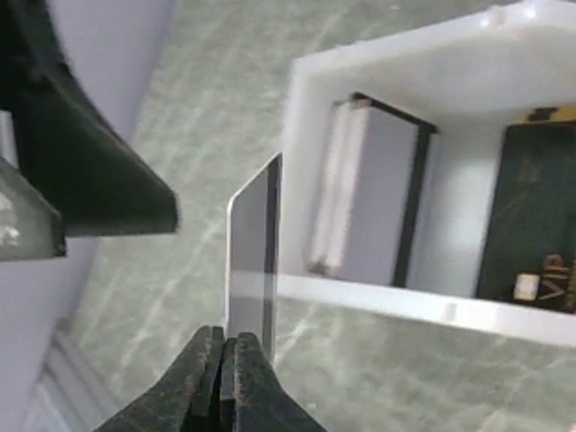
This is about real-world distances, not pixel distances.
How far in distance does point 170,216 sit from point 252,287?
9.1 cm

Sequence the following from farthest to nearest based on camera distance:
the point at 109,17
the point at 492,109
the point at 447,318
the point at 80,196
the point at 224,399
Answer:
the point at 109,17, the point at 492,109, the point at 447,318, the point at 80,196, the point at 224,399

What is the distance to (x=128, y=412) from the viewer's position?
0.313 feet

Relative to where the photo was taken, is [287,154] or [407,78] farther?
[287,154]

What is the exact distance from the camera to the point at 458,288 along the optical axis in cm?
36.2

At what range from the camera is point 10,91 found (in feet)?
0.867

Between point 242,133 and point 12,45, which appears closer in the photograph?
point 12,45

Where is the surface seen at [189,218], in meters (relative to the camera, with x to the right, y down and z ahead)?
(-0.079, 0.003, 0.580)

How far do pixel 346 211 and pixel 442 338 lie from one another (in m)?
0.080

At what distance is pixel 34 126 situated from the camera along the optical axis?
0.258 m

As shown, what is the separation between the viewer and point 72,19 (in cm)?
65.3

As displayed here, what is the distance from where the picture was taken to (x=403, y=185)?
0.377 metres

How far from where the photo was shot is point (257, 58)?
1.815 feet

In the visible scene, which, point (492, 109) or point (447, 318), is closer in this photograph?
point (447, 318)

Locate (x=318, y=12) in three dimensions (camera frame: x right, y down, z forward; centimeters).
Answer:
(2.0, -13.9, 50.5)

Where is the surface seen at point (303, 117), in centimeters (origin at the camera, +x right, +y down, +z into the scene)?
(0.7, -4.9, 36.6)

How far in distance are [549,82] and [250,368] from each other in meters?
0.245

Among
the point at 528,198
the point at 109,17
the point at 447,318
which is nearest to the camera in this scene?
the point at 447,318

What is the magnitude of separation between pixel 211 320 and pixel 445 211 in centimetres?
21.6

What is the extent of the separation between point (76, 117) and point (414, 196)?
0.192 metres

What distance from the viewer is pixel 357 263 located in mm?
359

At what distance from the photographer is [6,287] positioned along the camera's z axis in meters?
0.690

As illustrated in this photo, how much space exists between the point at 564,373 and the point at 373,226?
112 mm
